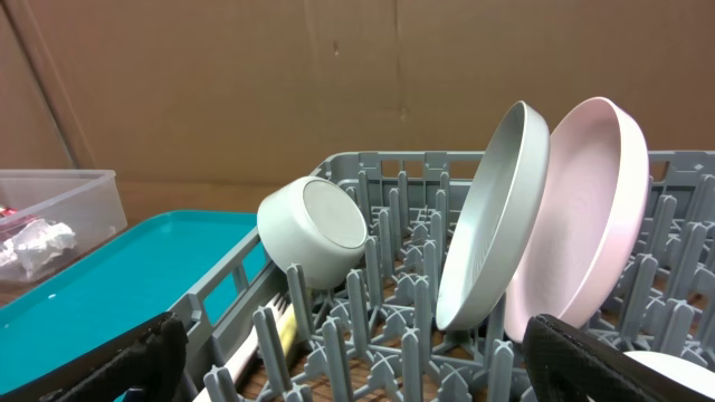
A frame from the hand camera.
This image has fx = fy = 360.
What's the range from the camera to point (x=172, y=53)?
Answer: 69.3 cm
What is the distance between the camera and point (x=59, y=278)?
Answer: 46.5 cm
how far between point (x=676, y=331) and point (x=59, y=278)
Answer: 63.0 cm
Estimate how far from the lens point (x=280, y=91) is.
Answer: 64.8 cm
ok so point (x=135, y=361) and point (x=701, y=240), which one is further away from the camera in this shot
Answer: point (x=701, y=240)
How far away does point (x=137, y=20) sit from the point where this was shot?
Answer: 68.9 cm
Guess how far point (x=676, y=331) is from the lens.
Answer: 22.1 cm
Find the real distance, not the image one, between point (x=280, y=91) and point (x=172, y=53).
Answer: 24.0 cm
